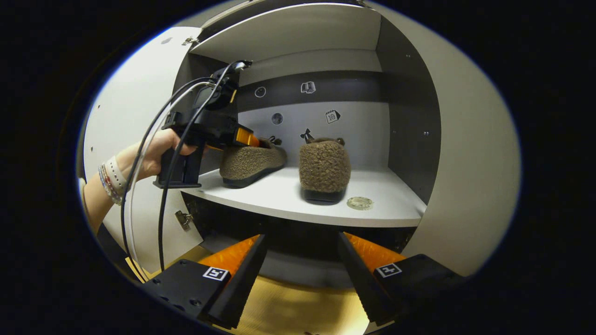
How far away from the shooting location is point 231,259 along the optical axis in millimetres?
87

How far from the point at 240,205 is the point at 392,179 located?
0.291 m

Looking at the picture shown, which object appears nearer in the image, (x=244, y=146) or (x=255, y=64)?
(x=244, y=146)

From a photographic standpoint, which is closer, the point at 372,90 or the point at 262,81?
the point at 372,90

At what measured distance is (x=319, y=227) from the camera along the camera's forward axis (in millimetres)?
409

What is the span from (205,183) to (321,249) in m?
0.325

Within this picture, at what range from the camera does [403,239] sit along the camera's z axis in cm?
15.7

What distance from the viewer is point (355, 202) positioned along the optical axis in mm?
186

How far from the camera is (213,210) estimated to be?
378mm

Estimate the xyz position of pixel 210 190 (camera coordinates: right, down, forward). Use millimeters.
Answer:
(-167, 39, 243)

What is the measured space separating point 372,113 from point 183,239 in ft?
2.045

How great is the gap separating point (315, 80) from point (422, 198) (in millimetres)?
418

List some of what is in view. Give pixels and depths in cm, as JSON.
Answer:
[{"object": "small round disc", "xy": [359, 203], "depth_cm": 18.3}]

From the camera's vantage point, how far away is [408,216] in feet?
0.440

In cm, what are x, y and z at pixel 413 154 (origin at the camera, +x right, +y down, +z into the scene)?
(20.1, -3.5, 20.2)

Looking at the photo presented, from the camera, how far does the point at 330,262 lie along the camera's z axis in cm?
27.0

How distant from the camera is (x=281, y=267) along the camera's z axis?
262 millimetres

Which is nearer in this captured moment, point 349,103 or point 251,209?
point 251,209
